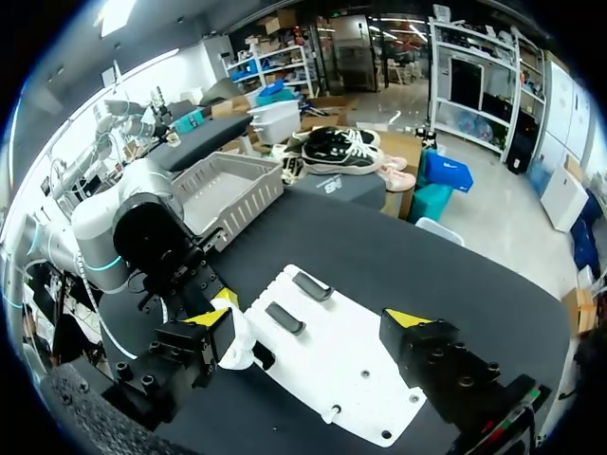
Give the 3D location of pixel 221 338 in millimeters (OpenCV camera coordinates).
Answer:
(-42, 49, 82)

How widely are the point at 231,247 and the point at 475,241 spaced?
5.038 ft

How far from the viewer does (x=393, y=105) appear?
9.675ft

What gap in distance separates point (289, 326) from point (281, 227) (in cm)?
21.5

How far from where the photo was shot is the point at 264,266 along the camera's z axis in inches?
13.94

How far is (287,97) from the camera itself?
6.876 ft

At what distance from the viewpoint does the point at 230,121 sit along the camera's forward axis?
1.225m

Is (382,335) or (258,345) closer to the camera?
(382,335)

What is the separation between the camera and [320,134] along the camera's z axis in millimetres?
688

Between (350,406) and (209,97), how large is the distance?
4335mm

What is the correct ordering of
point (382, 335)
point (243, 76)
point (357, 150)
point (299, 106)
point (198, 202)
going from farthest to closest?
point (243, 76) > point (299, 106) > point (357, 150) > point (198, 202) > point (382, 335)

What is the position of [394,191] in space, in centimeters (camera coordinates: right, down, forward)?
(35.8, -19.1, 76.1)

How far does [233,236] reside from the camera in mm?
414

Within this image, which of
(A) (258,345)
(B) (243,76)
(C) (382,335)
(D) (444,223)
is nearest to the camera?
(C) (382,335)

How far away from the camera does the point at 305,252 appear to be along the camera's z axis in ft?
1.172

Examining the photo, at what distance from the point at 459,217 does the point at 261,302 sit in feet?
5.204

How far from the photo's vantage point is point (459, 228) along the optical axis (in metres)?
1.171

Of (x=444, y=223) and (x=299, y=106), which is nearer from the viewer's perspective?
(x=444, y=223)

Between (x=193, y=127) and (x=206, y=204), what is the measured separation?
1.659 meters

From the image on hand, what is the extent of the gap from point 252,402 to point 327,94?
3.886 metres

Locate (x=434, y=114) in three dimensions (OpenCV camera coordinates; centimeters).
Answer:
(176.6, -172.3, 196.7)

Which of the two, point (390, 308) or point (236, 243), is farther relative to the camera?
point (236, 243)

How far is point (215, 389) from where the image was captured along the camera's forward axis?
220 mm
